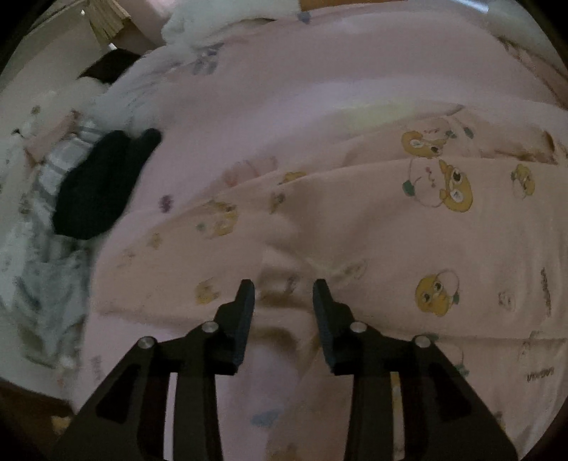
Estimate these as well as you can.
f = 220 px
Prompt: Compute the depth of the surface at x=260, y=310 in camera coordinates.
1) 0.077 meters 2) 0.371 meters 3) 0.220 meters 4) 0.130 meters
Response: 4

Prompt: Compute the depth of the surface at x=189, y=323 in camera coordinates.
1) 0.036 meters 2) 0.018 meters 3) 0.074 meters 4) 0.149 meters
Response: 4

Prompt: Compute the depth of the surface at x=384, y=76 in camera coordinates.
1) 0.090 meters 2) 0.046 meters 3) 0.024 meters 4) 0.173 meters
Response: 4

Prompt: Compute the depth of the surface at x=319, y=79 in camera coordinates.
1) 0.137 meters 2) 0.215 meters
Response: 2

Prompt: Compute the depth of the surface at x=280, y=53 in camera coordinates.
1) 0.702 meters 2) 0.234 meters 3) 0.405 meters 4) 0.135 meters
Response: 2

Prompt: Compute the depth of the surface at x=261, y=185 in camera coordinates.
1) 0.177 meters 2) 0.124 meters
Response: 1

